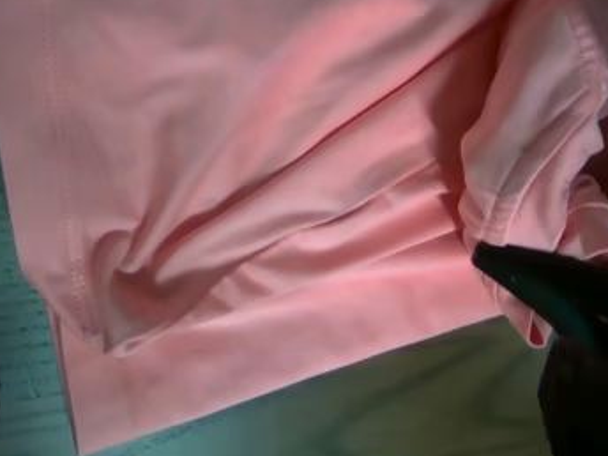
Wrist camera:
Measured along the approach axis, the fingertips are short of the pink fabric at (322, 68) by 0.114 m.
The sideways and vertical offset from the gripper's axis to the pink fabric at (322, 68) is 0.021 m right and 0.017 m up.
